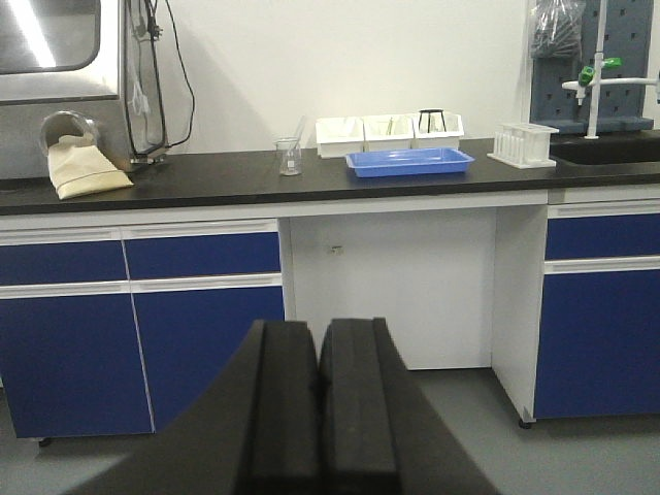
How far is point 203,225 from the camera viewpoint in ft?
4.136

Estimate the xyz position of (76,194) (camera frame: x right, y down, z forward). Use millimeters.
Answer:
(-588, -85, 1284)

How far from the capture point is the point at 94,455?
1.466 meters

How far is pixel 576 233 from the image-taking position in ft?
4.073

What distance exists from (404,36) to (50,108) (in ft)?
3.825

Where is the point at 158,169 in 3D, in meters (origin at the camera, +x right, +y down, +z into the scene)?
(-0.492, -0.188, 1.634)

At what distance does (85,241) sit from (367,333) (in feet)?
4.295

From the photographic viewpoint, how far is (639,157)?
1.659 m

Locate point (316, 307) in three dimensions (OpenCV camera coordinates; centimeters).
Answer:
(1.4, 26.8, 170.5)

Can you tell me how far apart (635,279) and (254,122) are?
1.317 m

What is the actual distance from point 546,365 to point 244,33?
1440 mm

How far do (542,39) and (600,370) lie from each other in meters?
1.066

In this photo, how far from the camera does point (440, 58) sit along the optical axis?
71.15 inches

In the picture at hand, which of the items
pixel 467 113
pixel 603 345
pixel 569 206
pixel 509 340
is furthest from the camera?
pixel 467 113

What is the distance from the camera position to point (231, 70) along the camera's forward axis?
1853mm

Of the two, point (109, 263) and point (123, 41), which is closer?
point (109, 263)

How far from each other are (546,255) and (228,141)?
1188 mm

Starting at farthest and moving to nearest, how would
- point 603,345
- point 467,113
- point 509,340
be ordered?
point 467,113 → point 509,340 → point 603,345

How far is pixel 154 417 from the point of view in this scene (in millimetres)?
1408

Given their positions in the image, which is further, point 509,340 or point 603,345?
point 509,340

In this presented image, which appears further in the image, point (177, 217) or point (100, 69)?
point (100, 69)

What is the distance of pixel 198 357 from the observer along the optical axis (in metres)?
1.354

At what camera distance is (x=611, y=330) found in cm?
130.9
